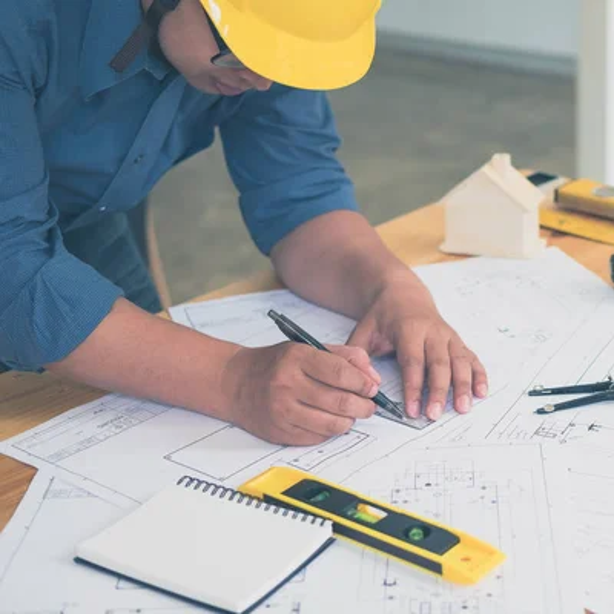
### Tell me the distance from the viewpoint to the black pen at pixel <316, 344>. Reply in plain English.
I'd estimate 1.59 metres.

### Compute the real length of the black pen at pixel <316, 344>. Reply in plain English.
0.15 metres, roughly.

